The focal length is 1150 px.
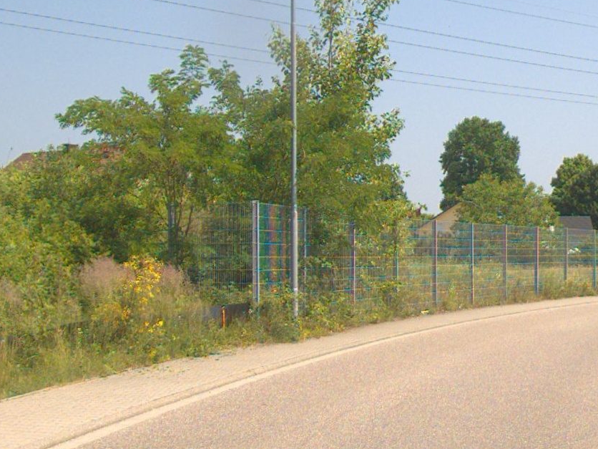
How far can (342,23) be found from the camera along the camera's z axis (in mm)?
23809

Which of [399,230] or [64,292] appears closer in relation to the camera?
[64,292]

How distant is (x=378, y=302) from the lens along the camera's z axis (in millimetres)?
23652

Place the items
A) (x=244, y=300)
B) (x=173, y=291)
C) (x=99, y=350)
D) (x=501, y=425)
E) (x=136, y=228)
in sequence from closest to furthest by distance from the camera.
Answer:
(x=501, y=425) → (x=99, y=350) → (x=173, y=291) → (x=244, y=300) → (x=136, y=228)

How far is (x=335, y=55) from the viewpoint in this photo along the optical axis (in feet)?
81.8

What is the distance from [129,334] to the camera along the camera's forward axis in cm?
1476

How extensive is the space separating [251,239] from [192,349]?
4672 millimetres

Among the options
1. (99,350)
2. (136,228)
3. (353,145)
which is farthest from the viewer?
(136,228)

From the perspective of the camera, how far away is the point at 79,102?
21366 millimetres

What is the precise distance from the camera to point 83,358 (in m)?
13.6

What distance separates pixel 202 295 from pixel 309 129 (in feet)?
11.4

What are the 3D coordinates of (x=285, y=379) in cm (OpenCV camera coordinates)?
(-15, 170, 1346)

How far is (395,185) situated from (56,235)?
332 inches

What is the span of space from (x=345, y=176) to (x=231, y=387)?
817 cm

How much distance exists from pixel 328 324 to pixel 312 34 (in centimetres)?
671

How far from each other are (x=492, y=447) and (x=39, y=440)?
350 cm

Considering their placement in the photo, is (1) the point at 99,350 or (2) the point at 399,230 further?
(2) the point at 399,230

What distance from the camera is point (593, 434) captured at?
9.49 metres

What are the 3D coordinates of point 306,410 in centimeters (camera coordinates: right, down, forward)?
(7, 168, 1101)

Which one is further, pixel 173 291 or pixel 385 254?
pixel 385 254

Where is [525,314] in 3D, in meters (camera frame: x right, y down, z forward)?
(5.30, 2.01, 26.77)

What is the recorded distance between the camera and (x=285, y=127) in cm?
1937

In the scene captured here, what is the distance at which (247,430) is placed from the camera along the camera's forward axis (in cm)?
984
